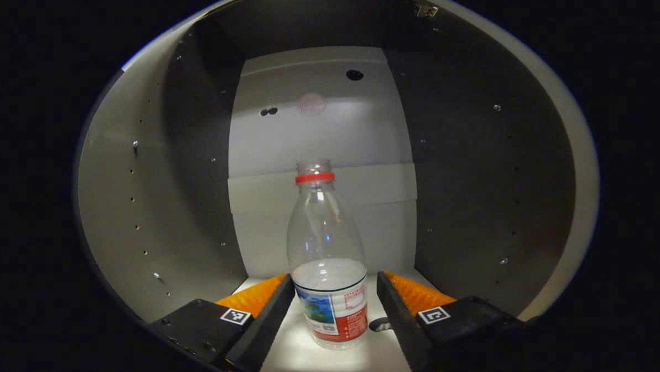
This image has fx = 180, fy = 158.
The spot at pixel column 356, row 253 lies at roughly 12.9cm from the camera.
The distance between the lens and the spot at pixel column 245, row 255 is 30.1cm.
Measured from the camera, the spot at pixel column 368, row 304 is 21.0cm away.
